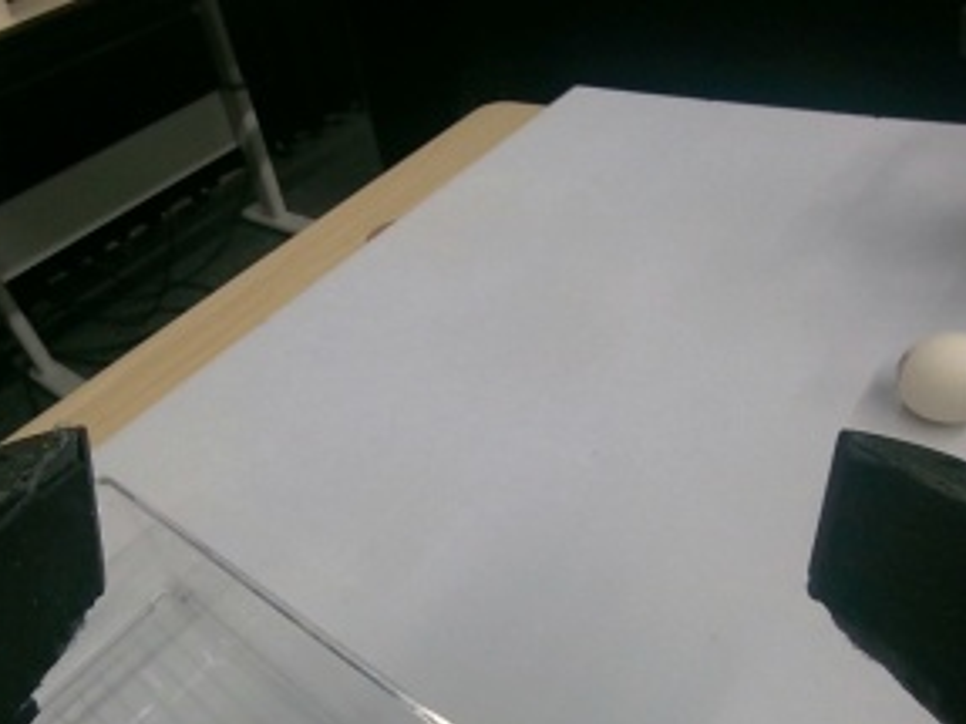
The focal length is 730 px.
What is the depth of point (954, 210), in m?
0.442
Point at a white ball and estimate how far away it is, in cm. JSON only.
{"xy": [954, 372], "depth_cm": 30.8}
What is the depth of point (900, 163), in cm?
49.2
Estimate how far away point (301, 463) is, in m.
0.398
